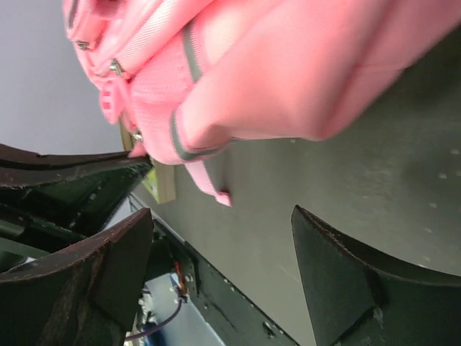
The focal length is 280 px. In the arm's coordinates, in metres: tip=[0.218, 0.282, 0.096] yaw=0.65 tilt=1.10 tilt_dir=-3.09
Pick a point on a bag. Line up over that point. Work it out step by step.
Bag: at (155, 45)
Going straight down, the gripper lands at: (331, 183)
Offset right in the picture ≈ -0.051 m
Offset up in the picture ≈ 0.084 m
Picture right, in the arm's axes = (cos(yaw), sin(yaw)) = (cos(0.65), sin(0.65)) = (0.796, 0.605)
Picture up, in the arm's axes = (-sin(yaw), cos(yaw)) = (-0.605, 0.796)
Move = offset right × picture right + offset up × picture up = -0.051 × (0.796, 0.605) + 0.084 × (-0.605, 0.796) = (-0.091, 0.036) m
New position = tip + move = (0.218, 0.282) + (-0.091, 0.036) = (0.127, 0.318) m
Length of the move = √((-0.091)² + 0.036²) = 0.098 m
Lined up to begin with (within 0.02 m)? 0.098 ≥ 0.02, so no
